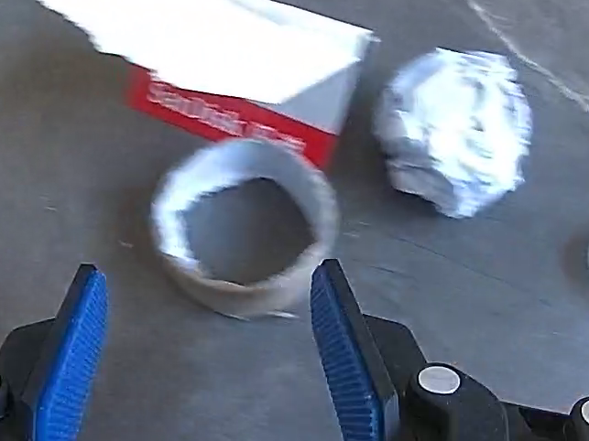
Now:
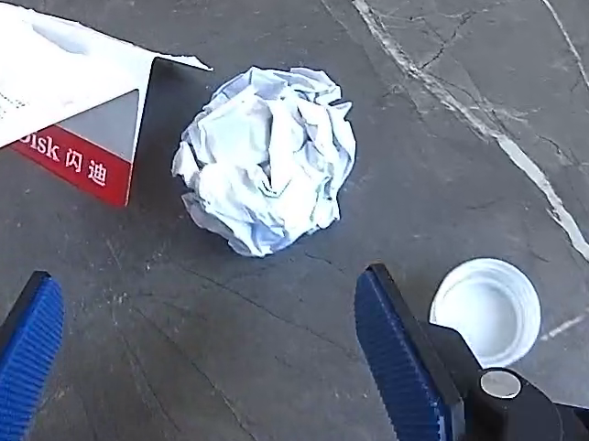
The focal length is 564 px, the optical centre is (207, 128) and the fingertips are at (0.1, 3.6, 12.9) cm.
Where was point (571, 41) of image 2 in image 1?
out of view
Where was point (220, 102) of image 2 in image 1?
[419, 78]
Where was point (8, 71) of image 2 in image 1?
[227, 32]
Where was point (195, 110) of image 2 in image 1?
[379, 87]
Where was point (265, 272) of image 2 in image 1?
[457, 234]
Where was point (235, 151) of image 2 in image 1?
[453, 118]
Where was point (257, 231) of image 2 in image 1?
[473, 190]
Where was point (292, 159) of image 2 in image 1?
[502, 125]
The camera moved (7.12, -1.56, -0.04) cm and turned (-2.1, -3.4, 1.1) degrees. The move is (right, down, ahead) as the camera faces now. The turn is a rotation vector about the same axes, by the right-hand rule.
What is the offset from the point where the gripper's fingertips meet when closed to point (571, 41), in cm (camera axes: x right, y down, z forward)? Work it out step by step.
Match in image 1: out of view, so can't triangulate
Estimated depth ≈ 19.6 cm
Right of the camera ≈ 15.0 cm
Down from the camera ≈ -3.6 cm
Offset = (right, down, depth) - fingertips = (15.0, -3.6, 19.6) - (0.1, 3.6, 12.9) = (14.9, -7.2, 6.7) cm
If I closed now, would that point be between the fingertips? no
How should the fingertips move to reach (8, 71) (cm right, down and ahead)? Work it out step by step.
Match in image 1: (227, 32)
Lens distortion: small
Without the rotation = (227, 32) rotated by (2.1, 3.4, -1.1) degrees = (259, 9)
Shift in x = 259 - 8 = 251 px
Pixels from centre = 259 - 207 = 52 px
Depth = (focal length * move right - pixels from centre * move ahead) / shift = (564 * 7.12 - 52 * (-0.04)) / 251 = (4015.68 - (-2.08)) / 251 = 4017.76 / 251 = 16.0 cm
Right of the camera ≈ -5.9 cm
Down from the camera ≈ -1.7 cm
Offset = (right, down, depth) - fingertips = (-5.9, -1.7, 16.0) - (0.1, 3.6, 12.9) = (-6.0, -5.3, 3.1) cm
If I closed now, would that point be between the fingertips? no
